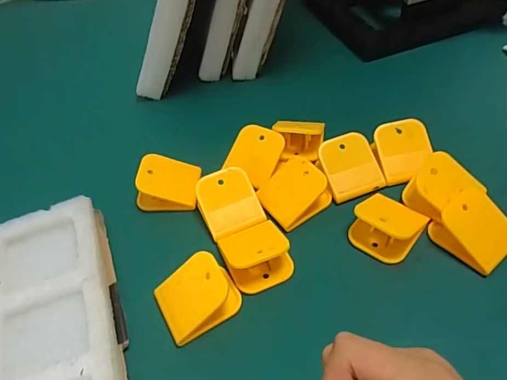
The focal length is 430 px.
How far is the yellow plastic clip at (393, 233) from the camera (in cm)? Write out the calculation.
Edge pixels: (354, 208), (417, 240)
Real span ~ 5.5 cm
Apparent span = sqrt((417 - 354)**2 + (240 - 208)**2) = 71 px
Depth = focal length * real span / apparent span = 430 * 5.5 / 71 = 33.3 cm
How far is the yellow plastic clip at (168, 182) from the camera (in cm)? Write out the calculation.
Edge pixels: (135, 178), (200, 178)
Real span ~ 5.9 cm
Apparent span = 200 - 135 = 65 px
Depth = focal length * real span / apparent span = 430 * 5.9 / 65 = 39.0 cm
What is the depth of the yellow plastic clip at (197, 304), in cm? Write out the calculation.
Edge pixels: (162, 315), (228, 275)
Real span ~ 5.6 cm
Apparent span = sqrt((228 - 162)**2 + (315 - 275)**2) = 77 px
Depth = focal length * real span / apparent span = 430 * 5.6 / 77 = 31.3 cm
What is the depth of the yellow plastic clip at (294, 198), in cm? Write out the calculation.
Edge pixels: (271, 216), (320, 170)
Real span ~ 5.7 cm
Apparent span = sqrt((320 - 271)**2 + (216 - 170)**2) = 67 px
Depth = focal length * real span / apparent span = 430 * 5.7 / 67 = 36.6 cm
